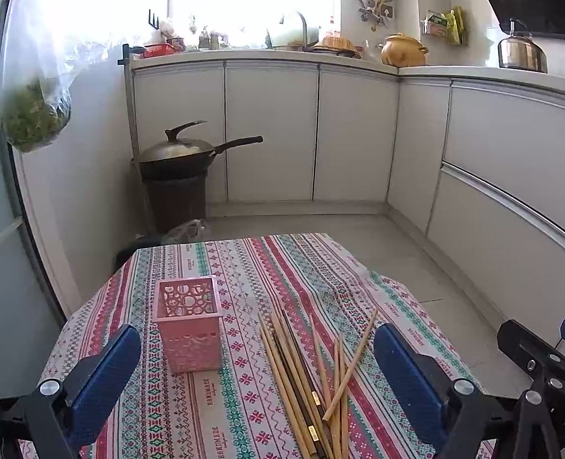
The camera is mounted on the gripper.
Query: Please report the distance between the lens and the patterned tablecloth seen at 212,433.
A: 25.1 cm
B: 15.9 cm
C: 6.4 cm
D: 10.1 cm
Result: A
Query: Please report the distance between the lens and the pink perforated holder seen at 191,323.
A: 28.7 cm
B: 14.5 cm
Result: A
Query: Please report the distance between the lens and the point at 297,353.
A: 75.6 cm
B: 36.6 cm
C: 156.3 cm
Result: B
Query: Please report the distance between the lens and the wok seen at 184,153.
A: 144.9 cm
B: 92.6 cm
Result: B
